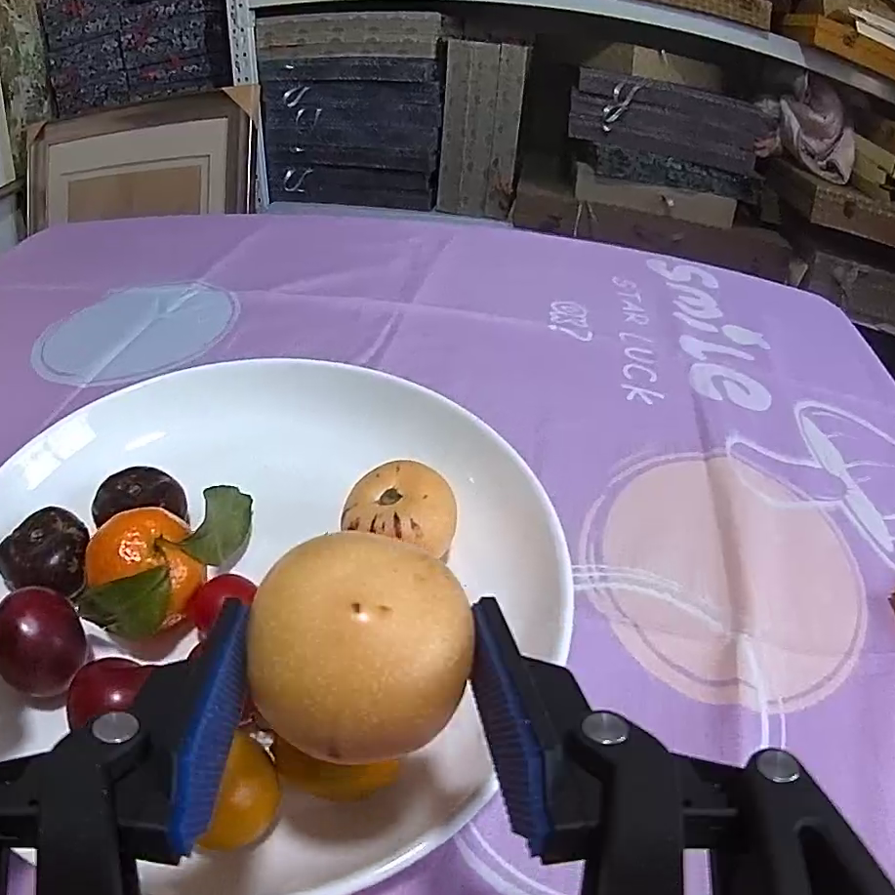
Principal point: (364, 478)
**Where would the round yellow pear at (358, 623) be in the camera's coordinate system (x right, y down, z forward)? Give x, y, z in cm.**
(0.0, 2.6, 9.9)

